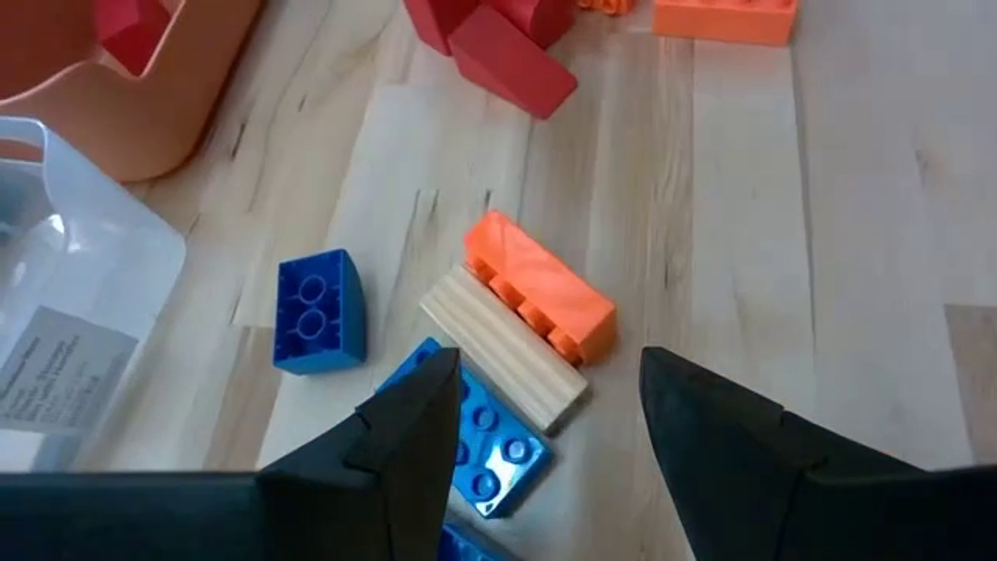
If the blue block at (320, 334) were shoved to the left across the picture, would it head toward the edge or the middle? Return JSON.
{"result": "the edge"}
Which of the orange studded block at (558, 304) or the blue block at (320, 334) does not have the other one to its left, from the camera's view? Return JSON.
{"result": "the blue block"}
